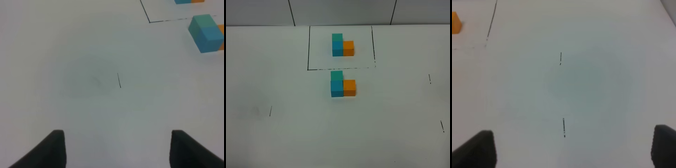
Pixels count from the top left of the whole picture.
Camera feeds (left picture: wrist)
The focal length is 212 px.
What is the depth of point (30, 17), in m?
0.493
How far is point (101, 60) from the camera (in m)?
0.430
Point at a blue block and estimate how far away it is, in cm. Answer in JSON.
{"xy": [211, 36], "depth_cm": 42.0}
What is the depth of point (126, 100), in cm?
38.1
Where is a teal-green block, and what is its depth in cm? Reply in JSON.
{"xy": [204, 21], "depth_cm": 44.5}
